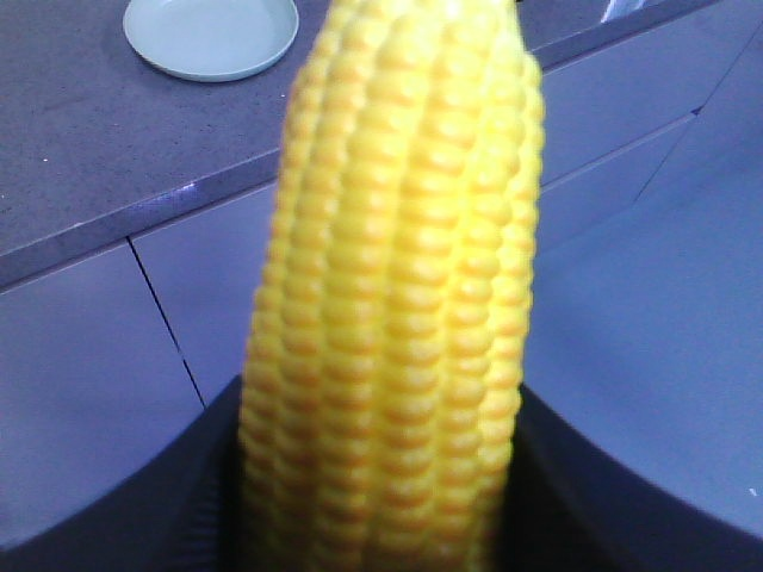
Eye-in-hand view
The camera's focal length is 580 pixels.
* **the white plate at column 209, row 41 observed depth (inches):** 27.2
